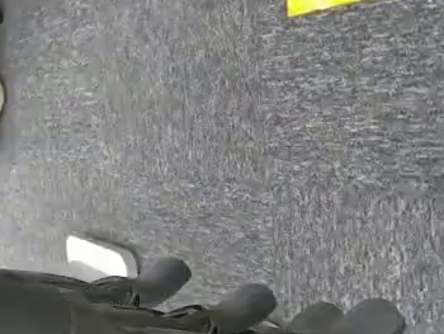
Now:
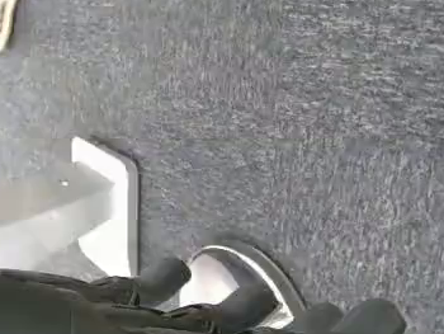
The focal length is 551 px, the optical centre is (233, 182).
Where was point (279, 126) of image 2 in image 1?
[273, 192]
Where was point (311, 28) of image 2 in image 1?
[290, 92]
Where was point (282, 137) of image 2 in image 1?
[277, 202]
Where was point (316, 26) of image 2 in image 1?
[295, 89]
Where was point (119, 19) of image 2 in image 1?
[103, 114]
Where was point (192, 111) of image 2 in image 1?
[184, 191]
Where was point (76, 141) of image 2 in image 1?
[71, 241]
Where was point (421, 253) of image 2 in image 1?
[436, 296]
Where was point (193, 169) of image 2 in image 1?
[192, 250]
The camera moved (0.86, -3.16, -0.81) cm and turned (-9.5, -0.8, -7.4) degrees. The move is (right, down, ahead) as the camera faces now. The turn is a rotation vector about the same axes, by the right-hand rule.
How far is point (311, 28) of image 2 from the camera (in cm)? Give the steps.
Same point in image 1: (290, 92)
Lens distortion: small
Without the rotation = (290, 92) rotated by (9.5, 0.8, 7.4) degrees = (318, 4)
Disparity in y = 4 − 28 = -24 px
Pixels from centre = 4 − 182 = -178 px
Depth = (focal length × move down − pixels from centre × move ahead) / disparity = (551 × (-3.16) − (-178) × (-0.81)) / (-24) = (-1741.16 − 144.18) / (-24) = -1885.34 / (-24) = 78.6 cm
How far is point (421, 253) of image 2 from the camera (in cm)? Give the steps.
Same point in image 1: (436, 296)
Lens distortion: small
Without the rotation = (436, 296) rotated by (9.5, 0.8, 7.4) degrees = (430, 229)
Disparity in y = 229 − 253 = -24 px
Pixels from centre = 229 − 182 = 47 px
Depth = (focal length × move down − pixels from centre × move ahead) / disparity = (551 × (-3.16) − 47 × (-0.81)) / (-24) = (-1741.16 − (-38.07)) / (-24) = -1703.09 / (-24) = 71.0 cm
